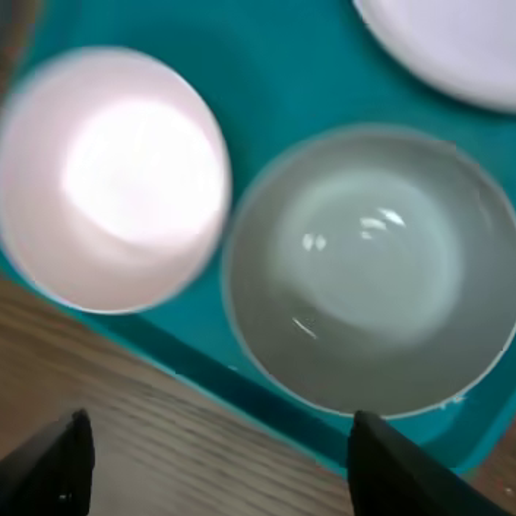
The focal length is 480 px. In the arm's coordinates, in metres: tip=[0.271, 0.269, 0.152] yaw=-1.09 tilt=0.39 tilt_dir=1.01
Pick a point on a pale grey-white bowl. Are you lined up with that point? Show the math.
Pale grey-white bowl: at (376, 266)
Going straight down, the gripper lands at: (279, 303)
Gap right in the image ≈ 0.046 m
Gap up in the image ≈ 0.020 m
Image right, in the arm's axes = (cos(yaw), sin(yaw)) = (cos(-1.09), sin(-1.09)) = (0.462, -0.887)
Image up, in the arm's axes = (-sin(yaw), cos(yaw)) = (0.887, 0.462)
Move = gap right * image right + gap up * image up = 0.046 * (0.462, -0.887) + 0.020 * (0.887, 0.462) = (0.039, -0.032) m
New position = tip + move = (0.271, 0.269) + (0.039, -0.032) = (0.310, 0.237) m
Distance to move = sqrt(0.039^2 + (-0.032)^2) = 0.050 m
Lined up (within 0.02 m)? 0.050 >= 0.02, so no
